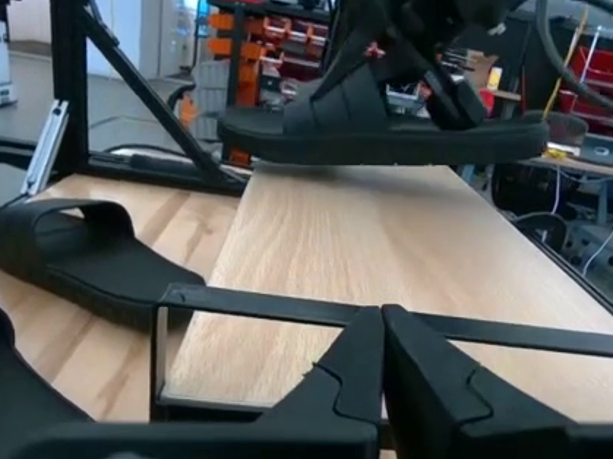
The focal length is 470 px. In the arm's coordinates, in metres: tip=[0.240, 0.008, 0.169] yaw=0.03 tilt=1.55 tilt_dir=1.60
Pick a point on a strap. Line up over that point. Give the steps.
Strap: pixel (13, 239)
Where the gripper would land: below the image
Offset right in the image ≈ -0.279 m
Offset up in the image ≈ 0.294 m
Image right, in the arm's axes = (cos(yaw), sin(yaw)) = (cos(0.03), sin(0.03)) = (1.000, 0.030)
Image up, in the arm's axes = (-sin(yaw), cos(yaw)) = (-0.030, 1.000)
Move = offset right · image right + offset up · image up = -0.279 · (1.000, 0.030) + 0.294 · (-0.030, 1.000) = (-0.288, 0.286) m
New position = tip + move = (0.240, 0.008) + (-0.288, 0.286) = (-0.048, 0.294) m
Distance to move = √((-0.288)² + 0.286²) = 0.406 m
Already lined up (within 0.02 m)? 0.406 ≥ 0.02, so no
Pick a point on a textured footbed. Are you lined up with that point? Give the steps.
Textured footbed: pixel (504, 141)
Where the gripper would land: below the image
Offset right in the image ≈ 0.117 m
Offset up in the image ≈ 0.269 m
Image right, in the arm's axes = (cos(yaw), sin(yaw)) = (cos(0.03), sin(0.03)) = (1.000, 0.030)
Image up, in the arm's axes = (-sin(yaw), cos(yaw)) = (-0.030, 1.000)
Move = offset right · image right + offset up · image up = 0.117 · (1.000, 0.030) + 0.269 · (-0.030, 1.000) = (0.109, 0.273) m
New position = tip + move = (0.240, 0.008) + (0.109, 0.273) = (0.349, 0.281) m
Distance to move = √(0.109² + 0.273²) = 0.294 m
Lined up (within 0.02 m)? 0.294 ≥ 0.02, so no
